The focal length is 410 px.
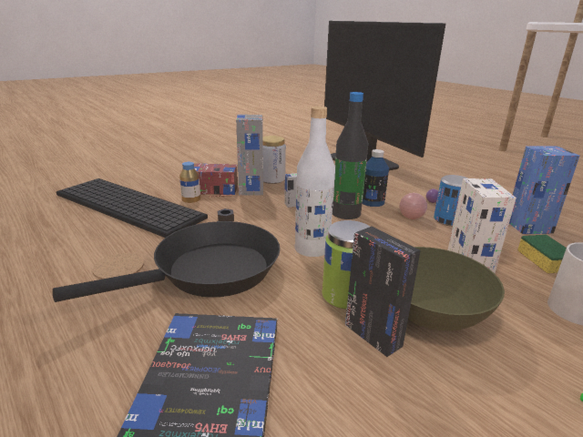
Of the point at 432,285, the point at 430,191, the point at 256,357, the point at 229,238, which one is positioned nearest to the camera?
the point at 256,357

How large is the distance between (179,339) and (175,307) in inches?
4.15

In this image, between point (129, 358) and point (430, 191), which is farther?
point (430, 191)

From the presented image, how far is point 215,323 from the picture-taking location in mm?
640

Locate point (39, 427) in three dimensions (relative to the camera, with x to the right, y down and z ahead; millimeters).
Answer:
(-302, 251, 493)

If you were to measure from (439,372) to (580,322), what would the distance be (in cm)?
29.2

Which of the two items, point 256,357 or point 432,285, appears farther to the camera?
point 432,285

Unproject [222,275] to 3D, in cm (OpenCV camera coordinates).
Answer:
(-13.2, 10.9, 78.7)

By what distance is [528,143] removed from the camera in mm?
1738

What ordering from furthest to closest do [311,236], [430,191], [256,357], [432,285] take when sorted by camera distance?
1. [430,191]
2. [311,236]
3. [432,285]
4. [256,357]

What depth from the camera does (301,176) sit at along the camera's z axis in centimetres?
80.1

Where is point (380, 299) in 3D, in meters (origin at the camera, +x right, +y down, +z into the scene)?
(0.127, 0.117, 0.588)

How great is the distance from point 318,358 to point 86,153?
125.1 cm

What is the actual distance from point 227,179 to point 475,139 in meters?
1.186

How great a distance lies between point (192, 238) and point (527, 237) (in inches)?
28.34

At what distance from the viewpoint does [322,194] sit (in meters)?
0.804

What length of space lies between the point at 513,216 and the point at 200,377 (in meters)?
0.842

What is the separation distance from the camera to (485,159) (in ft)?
4.964

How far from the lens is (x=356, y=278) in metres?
0.618

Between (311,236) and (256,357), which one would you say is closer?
(256,357)

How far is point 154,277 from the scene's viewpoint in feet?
2.340

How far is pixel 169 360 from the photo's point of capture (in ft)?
1.869

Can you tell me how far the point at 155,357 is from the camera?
1.882 ft
